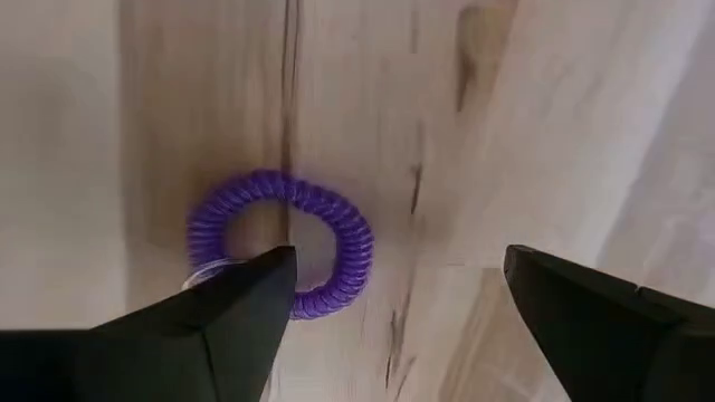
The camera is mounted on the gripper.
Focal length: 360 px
> Distance of the point at (266, 206) relative to the point at (354, 141) in inches?
Straight line: 1.2 inches.
> quick q: the point at (354, 141) under 9.4 inches from the cam?
yes
> Determine whether the point at (612, 357) is located at a distance greater than 3.5 inches from the camera.
no
> Taking depth into account, what's the distance between the point at (413, 50) and the point at (411, 38) in inches?
About 0.1 inches.
